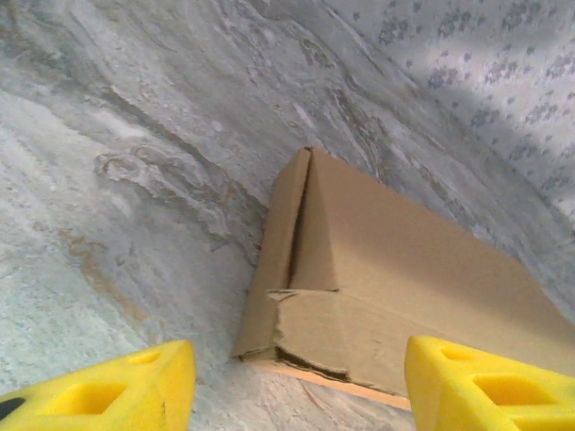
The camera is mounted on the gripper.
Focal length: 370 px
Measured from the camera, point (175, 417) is 0.080m away.
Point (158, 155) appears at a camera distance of 0.278m.
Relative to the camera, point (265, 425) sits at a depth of 0.237m.
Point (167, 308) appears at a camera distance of 0.234m.
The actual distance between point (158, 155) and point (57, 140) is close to 0.065m.
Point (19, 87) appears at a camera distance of 0.240m.
